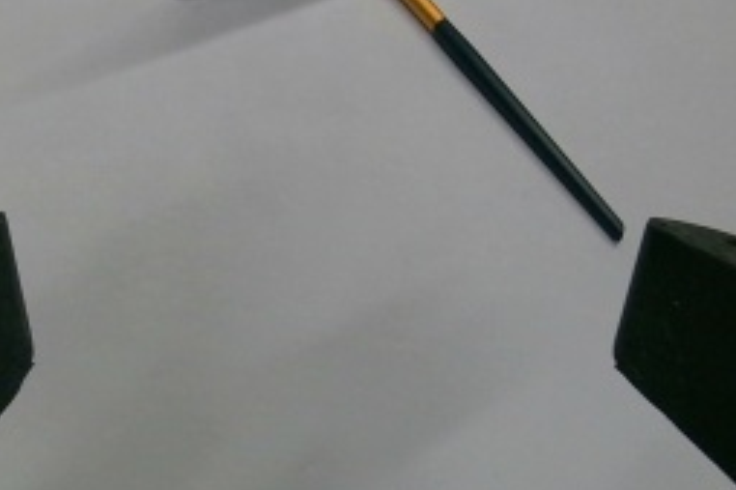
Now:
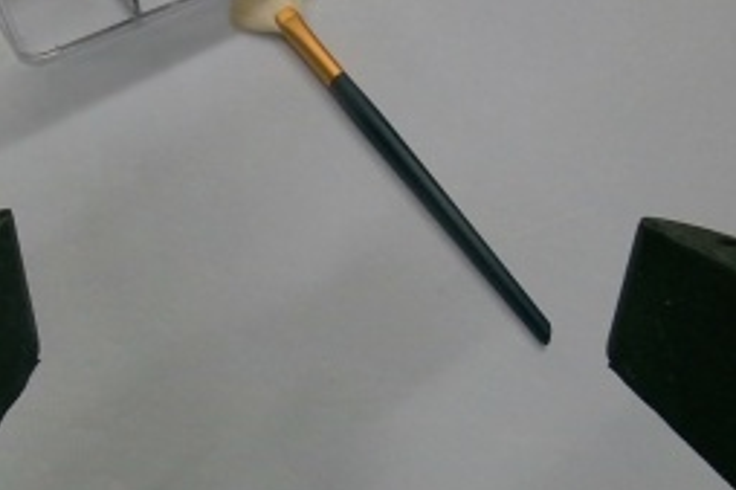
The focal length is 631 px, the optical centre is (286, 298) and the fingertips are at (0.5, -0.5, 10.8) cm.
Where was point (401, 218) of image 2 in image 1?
[495, 146]
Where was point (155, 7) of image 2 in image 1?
out of view
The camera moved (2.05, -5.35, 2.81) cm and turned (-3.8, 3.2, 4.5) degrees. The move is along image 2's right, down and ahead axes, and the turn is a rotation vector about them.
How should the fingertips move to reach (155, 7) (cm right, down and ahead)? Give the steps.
Match in image 1: out of view, so can't triangulate
Depth by eye ~ 22.6 cm
Right of the camera = (x - centre x) * depth / focal length = (155 - 286) * 22.6 / 631 = -4.7 cm
Down from the camera = (y - centre y) * depth / focal length = (7 - 298) * 22.6 / 631 = -10.4 cm
From the fingertips = (right, down, depth) - fingertips = (-4.7, -10.4, 22.6) - (0.5, -0.5, 10.8) = (-5.2, -9.9, 11.8) cm
Between the fingers? no
